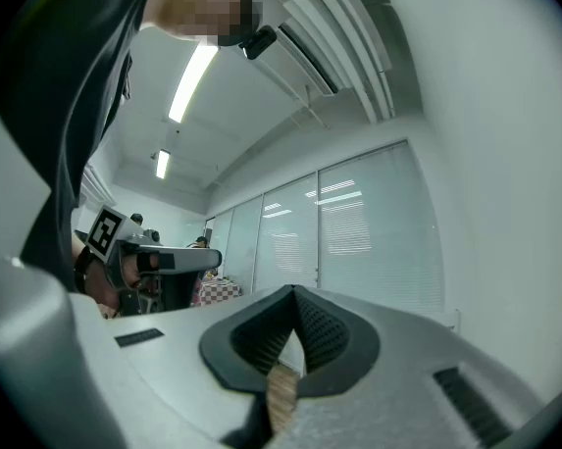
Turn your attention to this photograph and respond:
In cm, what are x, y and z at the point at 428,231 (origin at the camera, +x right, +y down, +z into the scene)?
(111.8, 7.6, 83.2)

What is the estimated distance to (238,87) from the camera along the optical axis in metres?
1.60

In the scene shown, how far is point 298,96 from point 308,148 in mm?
739

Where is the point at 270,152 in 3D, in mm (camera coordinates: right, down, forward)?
(-228, -1427, 2742)

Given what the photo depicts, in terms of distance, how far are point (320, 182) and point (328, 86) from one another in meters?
1.08

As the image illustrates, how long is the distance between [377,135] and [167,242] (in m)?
5.30

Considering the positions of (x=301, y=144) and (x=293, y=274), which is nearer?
(x=293, y=274)

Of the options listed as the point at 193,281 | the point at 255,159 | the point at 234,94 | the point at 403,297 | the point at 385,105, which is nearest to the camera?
the point at 193,281

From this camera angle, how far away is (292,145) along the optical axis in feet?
7.43

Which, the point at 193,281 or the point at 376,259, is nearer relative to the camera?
the point at 193,281

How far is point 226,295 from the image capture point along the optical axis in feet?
7.01

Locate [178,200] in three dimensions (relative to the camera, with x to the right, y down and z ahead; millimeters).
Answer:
(-3230, -715, 4181)

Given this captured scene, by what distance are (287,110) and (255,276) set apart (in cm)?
257.2

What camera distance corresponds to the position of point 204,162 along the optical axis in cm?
336.8

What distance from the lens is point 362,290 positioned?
111.6 centimetres

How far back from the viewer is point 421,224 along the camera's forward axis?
87.9 cm

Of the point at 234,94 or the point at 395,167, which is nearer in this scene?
the point at 395,167

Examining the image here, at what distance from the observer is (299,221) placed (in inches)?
70.86

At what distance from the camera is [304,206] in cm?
180.2

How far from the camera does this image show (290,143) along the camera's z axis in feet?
7.61

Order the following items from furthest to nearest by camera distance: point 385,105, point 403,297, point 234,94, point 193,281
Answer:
point 234,94 > point 385,105 > point 403,297 > point 193,281

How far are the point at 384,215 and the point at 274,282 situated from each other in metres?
1.48

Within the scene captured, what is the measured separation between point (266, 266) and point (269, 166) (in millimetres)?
1764
